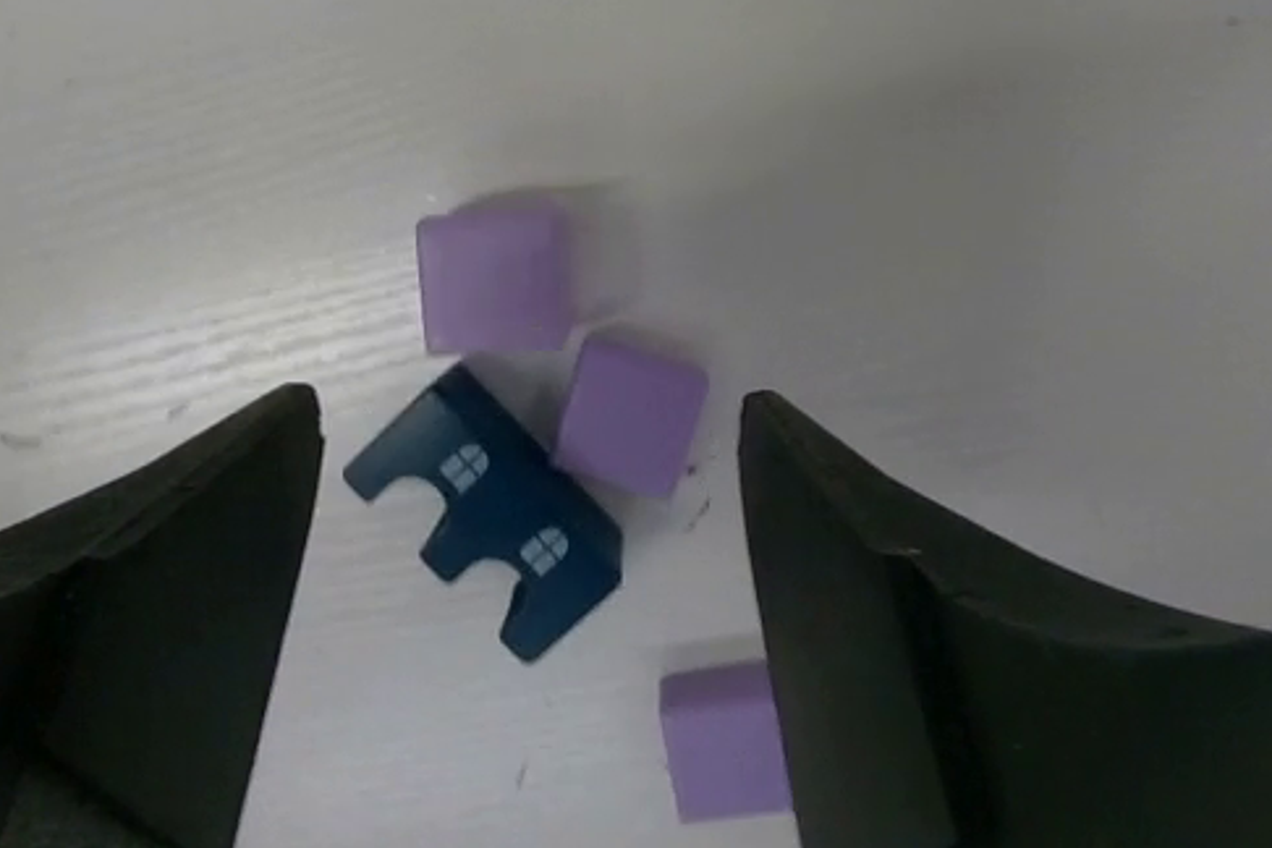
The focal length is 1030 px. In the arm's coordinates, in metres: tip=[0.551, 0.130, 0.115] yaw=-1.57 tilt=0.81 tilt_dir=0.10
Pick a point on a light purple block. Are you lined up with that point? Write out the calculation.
Light purple block: pixel (493, 260)
Where the gripper would land if it went straight down: (578, 340)
Gap right in the picture ≈ -0.016 m
Gap up in the picture ≈ 0.018 m
Picture right, in the arm's axes = (cos(yaw), sin(yaw)) = (cos(-1.57), sin(-1.57)) = (0.001, -1.000)
Picture up, in the arm's axes = (-sin(yaw), cos(yaw)) = (1.000, 0.001)
Move = gap right × picture right + gap up × picture up = -0.016 × (0.001, -1.000) + 0.018 × (1.000, 0.001) = (0.018, 0.016) m
New position = tip + move = (0.551, 0.130) + (0.018, 0.016) = (0.569, 0.146) m
Distance to move = √(0.018² + 0.016²) = 0.024 m
Lined up (within 0.02 m)? 0.024 ≥ 0.02, so no
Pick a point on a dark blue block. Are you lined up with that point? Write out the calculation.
Dark blue block: pixel (516, 511)
Where the gripper would land if it went straight down: (578, 340)
Gap right in the picture ≈ -0.011 m
Gap up in the picture ≈ -0.035 m
Picture right, in the arm's axes = (cos(yaw), sin(yaw)) = (cos(-1.57), sin(-1.57)) = (0.001, -1.000)
Picture up, in the arm's axes = (-sin(yaw), cos(yaw)) = (1.000, 0.001)
Move = gap right × picture right + gap up × picture up = -0.011 × (0.001, -1.000) + (-0.035) × (1.000, 0.001) = (-0.035, 0.011) m
New position = tip + move = (0.551, 0.130) + (-0.035, 0.011) = (0.516, 0.141) m
Distance to move = √((-0.035)² + 0.011²) = 0.037 m
Lined up (within 0.02 m)? 0.037 ≥ 0.02, so no
